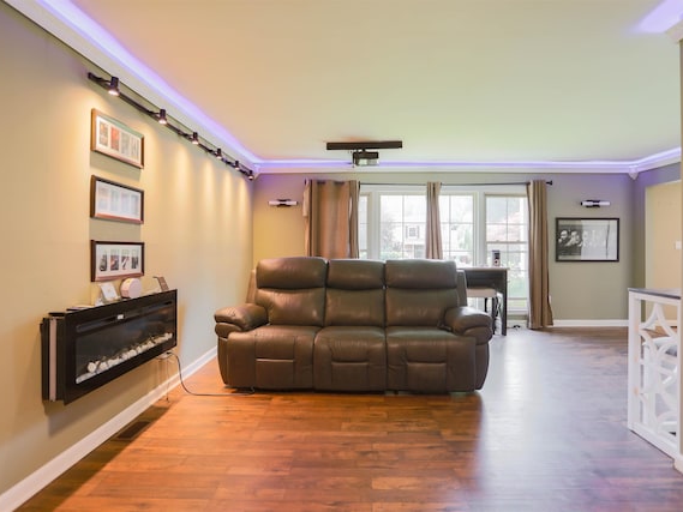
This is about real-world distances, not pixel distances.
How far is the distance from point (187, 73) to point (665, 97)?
3.85m

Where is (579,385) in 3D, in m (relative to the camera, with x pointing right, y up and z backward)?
(2.08, -1.13, -3.30)

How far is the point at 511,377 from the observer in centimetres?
354

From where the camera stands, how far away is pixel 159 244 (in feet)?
10.1

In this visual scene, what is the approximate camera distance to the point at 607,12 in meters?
2.04

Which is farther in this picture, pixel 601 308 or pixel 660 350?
pixel 601 308

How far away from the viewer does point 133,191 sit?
2.72 meters

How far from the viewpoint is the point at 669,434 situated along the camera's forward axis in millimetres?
2235

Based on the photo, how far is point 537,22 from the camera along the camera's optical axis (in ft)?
7.01

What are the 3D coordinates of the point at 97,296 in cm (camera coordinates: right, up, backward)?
(-149, -25, -238)

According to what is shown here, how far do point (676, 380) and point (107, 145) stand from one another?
12.3 ft

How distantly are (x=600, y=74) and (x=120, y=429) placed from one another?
4165mm

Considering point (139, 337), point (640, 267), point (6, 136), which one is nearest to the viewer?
point (6, 136)

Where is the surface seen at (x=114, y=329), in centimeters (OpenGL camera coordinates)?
(-142, -46, -243)

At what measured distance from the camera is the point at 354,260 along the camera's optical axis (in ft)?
12.9

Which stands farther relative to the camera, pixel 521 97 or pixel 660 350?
pixel 521 97

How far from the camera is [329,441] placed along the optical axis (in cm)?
235

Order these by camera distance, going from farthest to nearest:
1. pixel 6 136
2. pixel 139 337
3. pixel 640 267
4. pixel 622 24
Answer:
pixel 640 267 → pixel 139 337 → pixel 622 24 → pixel 6 136

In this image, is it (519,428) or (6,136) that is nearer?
(6,136)

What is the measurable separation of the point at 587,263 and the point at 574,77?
3896 millimetres

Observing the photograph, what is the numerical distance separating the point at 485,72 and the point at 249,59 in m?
1.67

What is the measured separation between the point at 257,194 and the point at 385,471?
4.71 meters

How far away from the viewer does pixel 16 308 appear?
1.81m
